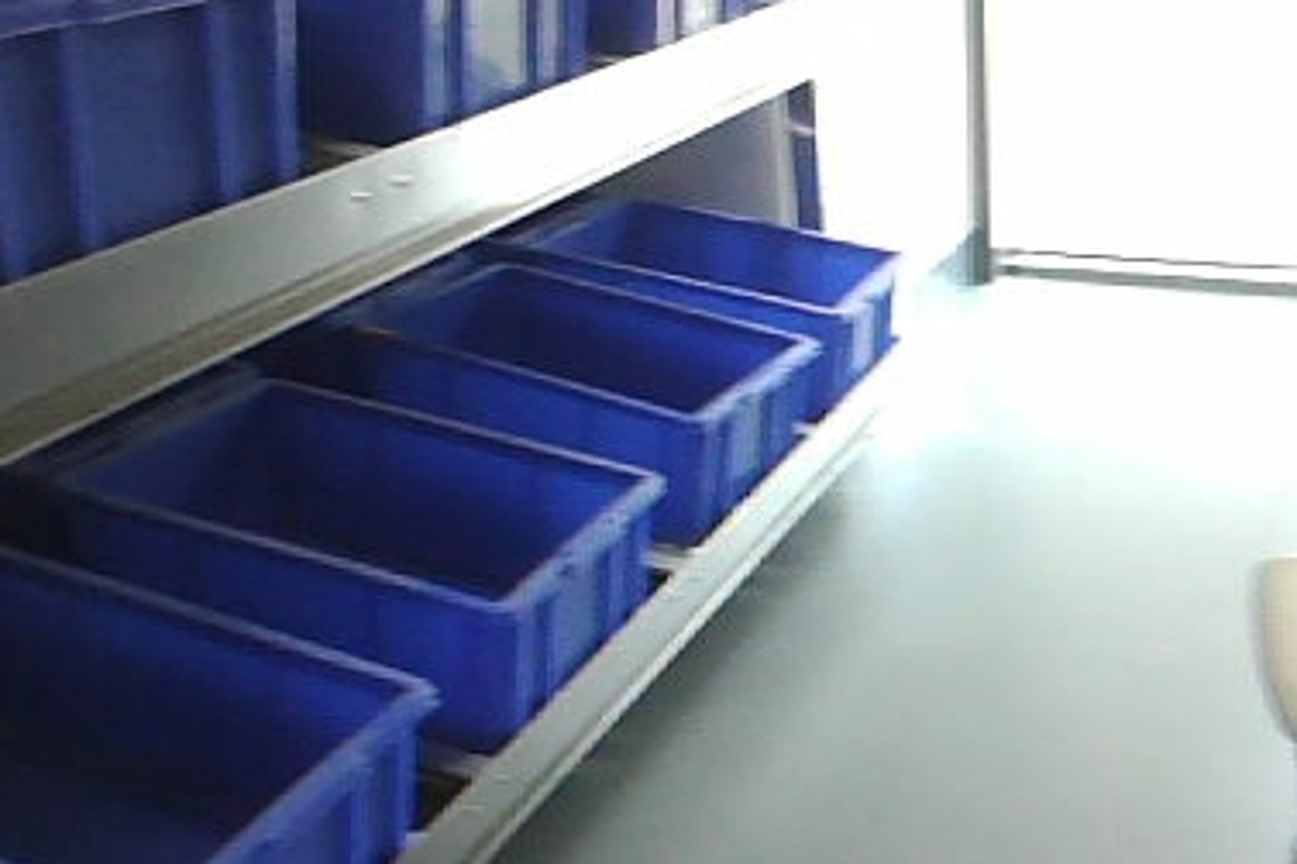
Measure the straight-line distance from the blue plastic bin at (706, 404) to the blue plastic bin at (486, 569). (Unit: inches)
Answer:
20.9
